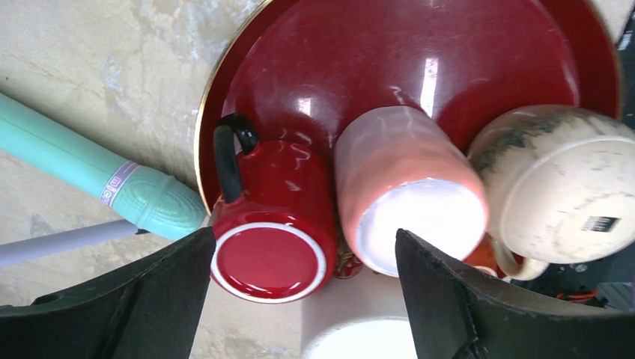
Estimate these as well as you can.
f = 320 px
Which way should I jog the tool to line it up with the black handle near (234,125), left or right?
Left
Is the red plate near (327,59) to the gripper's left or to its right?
Right
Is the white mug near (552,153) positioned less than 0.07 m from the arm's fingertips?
Nope
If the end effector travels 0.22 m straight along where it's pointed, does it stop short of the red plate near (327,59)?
Nope
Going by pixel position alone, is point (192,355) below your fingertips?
Yep
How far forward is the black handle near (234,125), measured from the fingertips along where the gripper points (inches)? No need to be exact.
4 in
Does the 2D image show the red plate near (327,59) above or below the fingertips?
Above
